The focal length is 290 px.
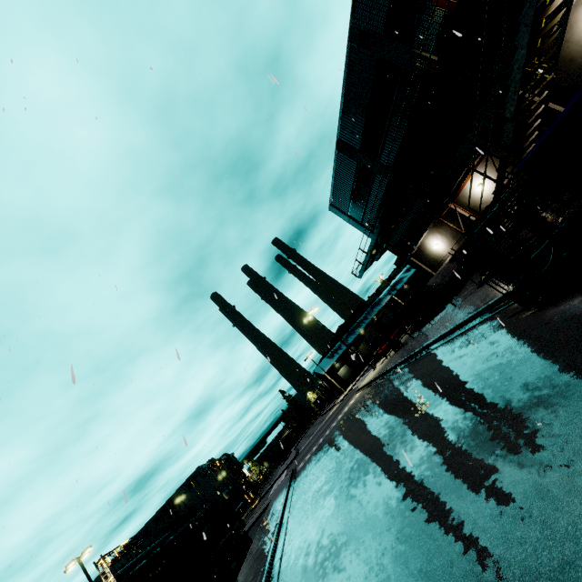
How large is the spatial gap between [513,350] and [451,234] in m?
19.8

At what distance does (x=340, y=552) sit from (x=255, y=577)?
6.51m

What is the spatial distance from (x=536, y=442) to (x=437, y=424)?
352 cm

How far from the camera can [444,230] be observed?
938 inches

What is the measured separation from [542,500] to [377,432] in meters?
9.37

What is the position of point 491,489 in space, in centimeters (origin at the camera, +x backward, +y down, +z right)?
(-394, 269, 271)

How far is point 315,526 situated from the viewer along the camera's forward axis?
32.2ft

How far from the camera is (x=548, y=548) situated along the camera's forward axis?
2.73 metres

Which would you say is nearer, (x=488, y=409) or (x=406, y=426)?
(x=488, y=409)

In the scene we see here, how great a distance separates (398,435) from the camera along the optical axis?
362 inches

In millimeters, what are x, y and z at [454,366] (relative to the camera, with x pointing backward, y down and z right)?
(-9398, 2423, 5272)

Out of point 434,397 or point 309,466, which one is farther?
point 309,466

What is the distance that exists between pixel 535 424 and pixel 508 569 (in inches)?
77.9

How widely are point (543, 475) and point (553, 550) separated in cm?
90

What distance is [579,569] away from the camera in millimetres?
2400

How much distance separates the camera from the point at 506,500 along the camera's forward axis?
3576mm

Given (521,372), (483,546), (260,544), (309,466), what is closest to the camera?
(483,546)

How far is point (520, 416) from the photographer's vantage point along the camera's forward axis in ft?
14.9

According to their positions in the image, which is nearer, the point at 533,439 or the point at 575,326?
the point at 533,439

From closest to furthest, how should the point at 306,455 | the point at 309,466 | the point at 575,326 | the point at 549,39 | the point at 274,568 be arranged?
the point at 575,326, the point at 549,39, the point at 274,568, the point at 309,466, the point at 306,455

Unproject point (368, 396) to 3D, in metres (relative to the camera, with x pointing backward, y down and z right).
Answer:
(-22.75, 8.28, 6.08)

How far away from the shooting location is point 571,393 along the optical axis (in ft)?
13.0

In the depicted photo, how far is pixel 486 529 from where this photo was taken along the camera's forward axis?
11.6ft
